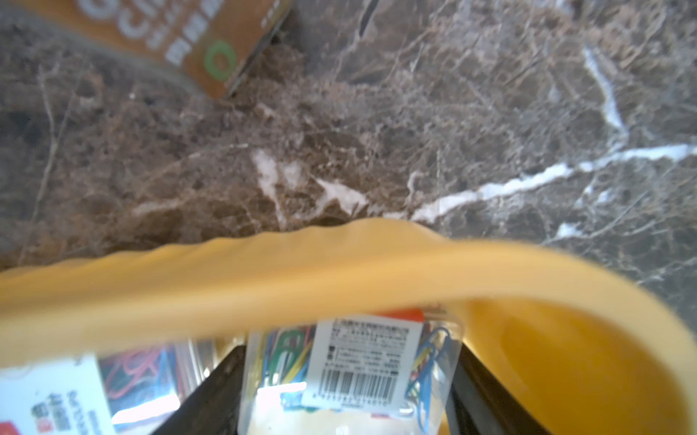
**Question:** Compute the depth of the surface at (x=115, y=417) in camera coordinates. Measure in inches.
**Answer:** 2.9 in

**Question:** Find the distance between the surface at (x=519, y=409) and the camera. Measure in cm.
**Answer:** 6.2 cm

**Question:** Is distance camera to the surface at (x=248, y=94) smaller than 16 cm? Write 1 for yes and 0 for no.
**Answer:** 1

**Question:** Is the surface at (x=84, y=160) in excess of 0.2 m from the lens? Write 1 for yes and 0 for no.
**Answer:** 0

